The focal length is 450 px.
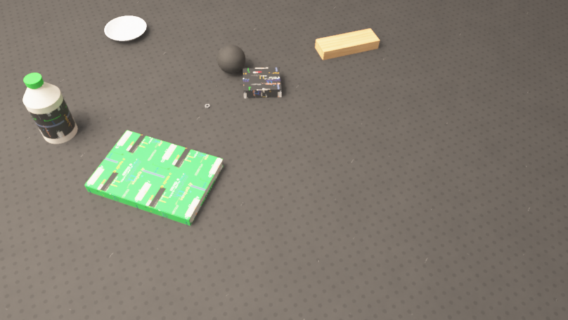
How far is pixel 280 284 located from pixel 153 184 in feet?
0.990

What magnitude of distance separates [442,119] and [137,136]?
0.655 meters

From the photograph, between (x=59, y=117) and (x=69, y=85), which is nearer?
(x=59, y=117)

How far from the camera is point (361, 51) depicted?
113.3 centimetres

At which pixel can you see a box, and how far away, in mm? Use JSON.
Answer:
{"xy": [262, 82], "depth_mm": 1016}

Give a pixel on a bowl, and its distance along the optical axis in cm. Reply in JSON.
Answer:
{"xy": [125, 28], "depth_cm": 116.0}

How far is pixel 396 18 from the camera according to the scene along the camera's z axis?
1.232 metres

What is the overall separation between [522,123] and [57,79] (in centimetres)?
105.8

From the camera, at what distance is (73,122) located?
928mm

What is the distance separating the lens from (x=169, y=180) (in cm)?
84.7

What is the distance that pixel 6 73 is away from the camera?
1.047 metres

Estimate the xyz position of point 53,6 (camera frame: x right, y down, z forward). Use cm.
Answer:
(-62.4, -41.6, 122.0)

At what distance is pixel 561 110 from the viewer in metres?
1.026

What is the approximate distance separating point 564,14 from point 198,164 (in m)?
1.117

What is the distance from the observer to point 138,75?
3.471 ft

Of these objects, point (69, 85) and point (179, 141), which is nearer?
point (179, 141)

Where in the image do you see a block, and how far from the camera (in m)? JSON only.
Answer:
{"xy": [347, 44], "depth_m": 1.113}

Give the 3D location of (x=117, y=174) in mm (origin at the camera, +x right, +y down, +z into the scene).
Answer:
(-315, 28, 852)

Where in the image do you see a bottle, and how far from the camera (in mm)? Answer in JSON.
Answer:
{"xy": [49, 110], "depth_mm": 854}

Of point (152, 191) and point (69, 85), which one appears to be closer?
point (152, 191)

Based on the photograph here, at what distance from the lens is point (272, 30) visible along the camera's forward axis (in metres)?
1.182
